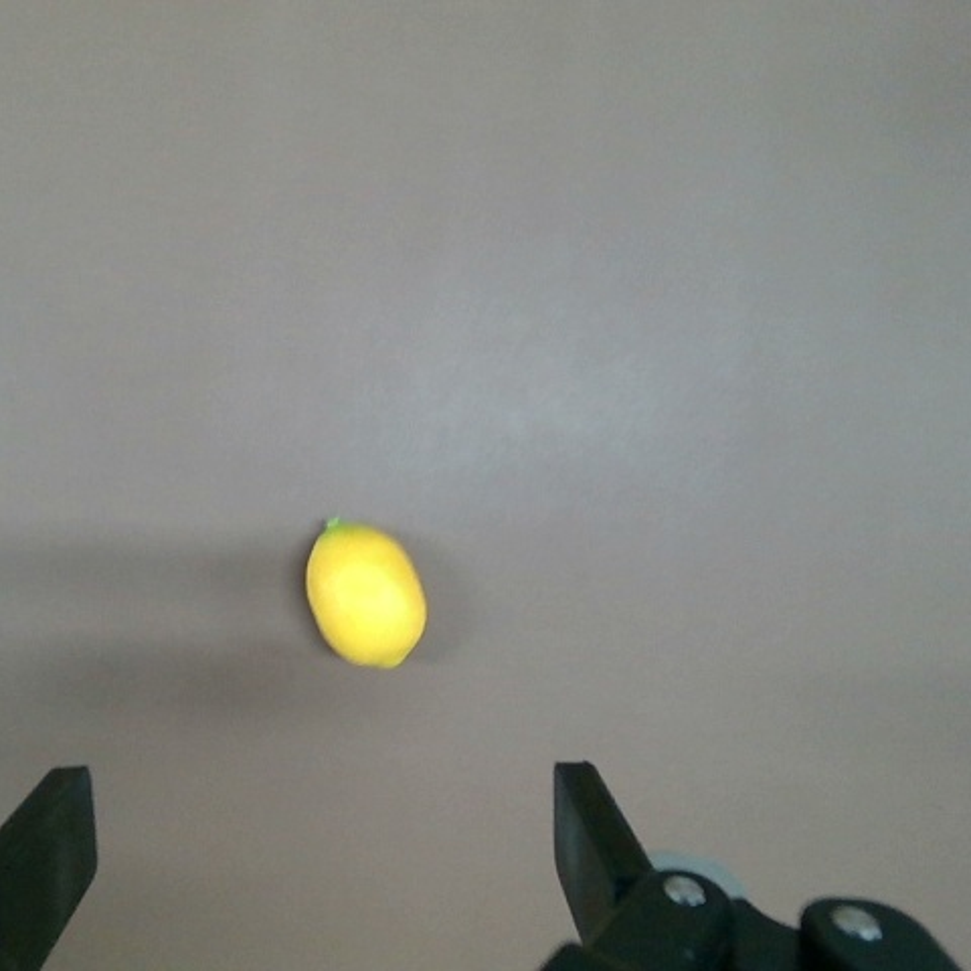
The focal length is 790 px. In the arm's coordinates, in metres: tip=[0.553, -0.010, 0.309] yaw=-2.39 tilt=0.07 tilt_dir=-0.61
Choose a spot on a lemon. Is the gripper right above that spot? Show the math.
Lemon: pixel (361, 577)
Spot straight below the gripper: (360, 572)
Offset right in the image ~ 0.000 m
Offset up in the image ~ -0.003 m
Image right, in the arm's axes = (cos(yaw), sin(yaw)) = (cos(-2.39), sin(-2.39)) = (-0.731, -0.683)
Image up, in the arm's axes = (-sin(yaw), cos(yaw)) = (0.683, -0.731)
Move = offset right * image right + offset up * image up = 0.000 * (-0.731, -0.683) + (-0.003) * (0.683, -0.731) = (-0.002, 0.002) m
New position = tip + move = (0.553, -0.010) + (-0.002, 0.002) = (0.551, -0.008) m
Distance to move = sqrt((-0.002)**2 + 0.002**2) = 0.003 m
Lined up (within 0.02 m)? 0.003 < 0.02, so yes
